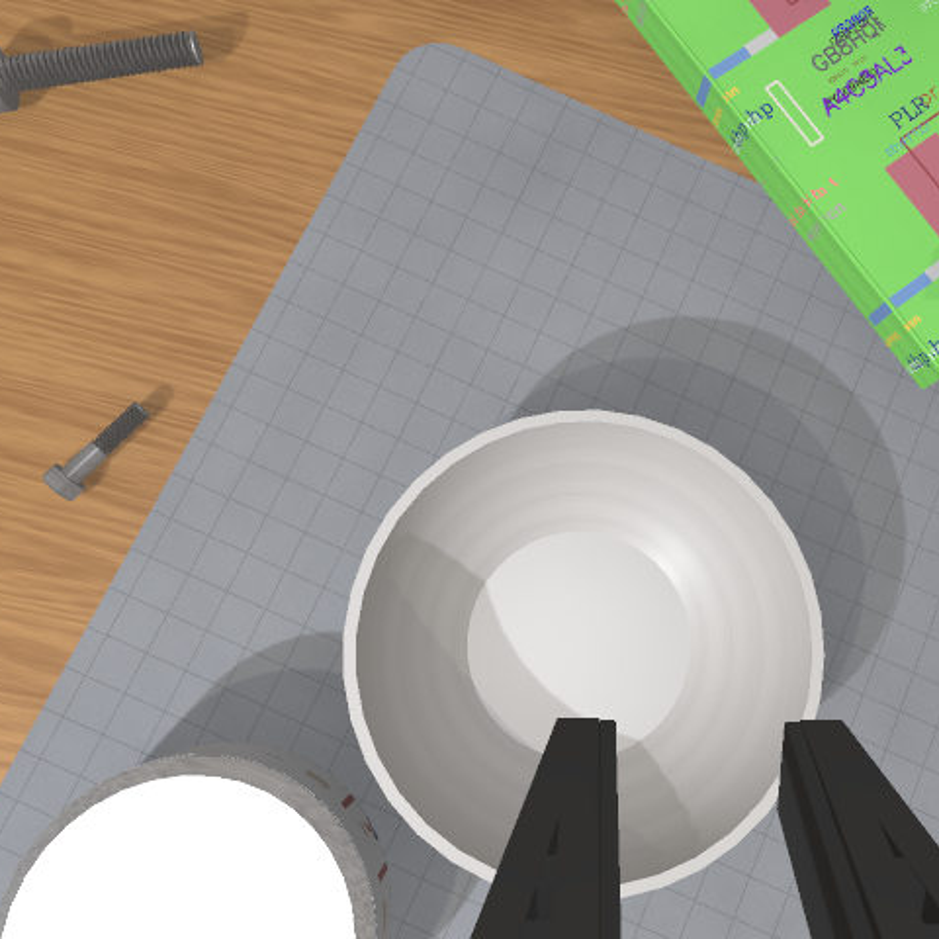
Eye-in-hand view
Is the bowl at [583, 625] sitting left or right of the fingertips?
left
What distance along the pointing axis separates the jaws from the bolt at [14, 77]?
20.9 cm
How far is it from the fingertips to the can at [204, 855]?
16.7 cm
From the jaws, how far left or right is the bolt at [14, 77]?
17.5 cm to the left
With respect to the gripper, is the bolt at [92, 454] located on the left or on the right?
left
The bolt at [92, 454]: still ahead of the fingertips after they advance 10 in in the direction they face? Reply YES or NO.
NO
